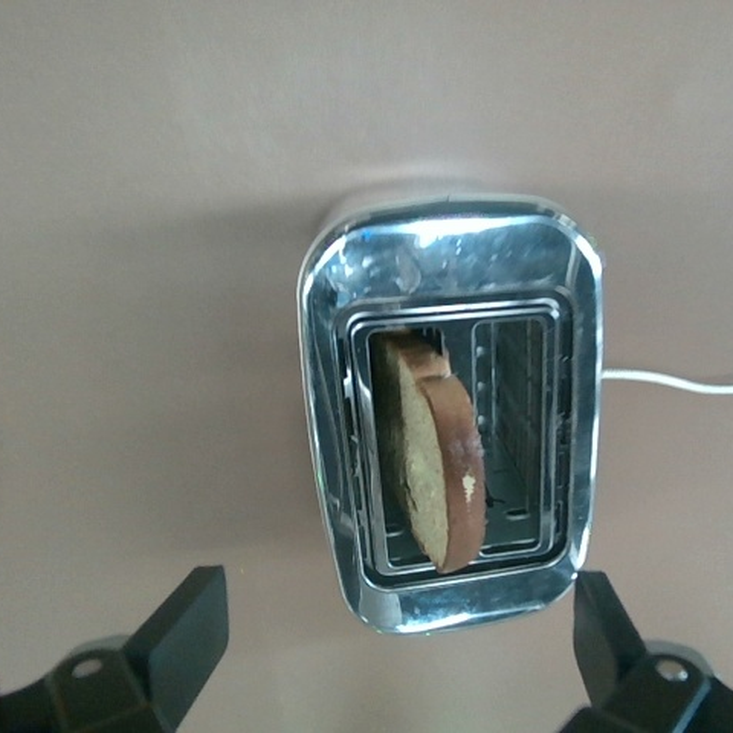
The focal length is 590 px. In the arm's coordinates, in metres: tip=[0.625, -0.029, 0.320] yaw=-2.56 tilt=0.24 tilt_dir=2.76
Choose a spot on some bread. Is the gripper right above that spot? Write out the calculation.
Bread: pixel (431, 451)
Going straight down, the gripper lands at: (380, 391)
Error right in the image ≈ 0.020 m
Error up in the image ≈ -0.012 m
Image right, in the arm's axes = (cos(yaw), sin(yaw)) = (cos(-2.56), sin(-2.56)) = (-0.836, -0.549)
Image up, in the arm's axes = (-sin(yaw), cos(yaw)) = (0.549, -0.836)
Move = error right × image right + error up × image up = 0.020 × (-0.836, -0.549) + (-0.012) × (0.549, -0.836) = (-0.023, -0.001) m
Goal = tip + move = (0.625, -0.029) + (-0.023, -0.001) = (0.602, -0.030) m
Length of the move = √((-0.023)² + (-0.001)²) = 0.023 m
Lined up (within 0.02 m)? 0.023 ≥ 0.02, so no
